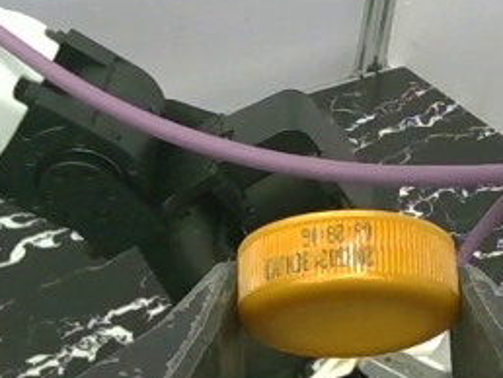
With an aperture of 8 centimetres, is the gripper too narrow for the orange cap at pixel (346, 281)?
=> no
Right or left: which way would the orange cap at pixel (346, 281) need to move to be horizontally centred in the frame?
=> left
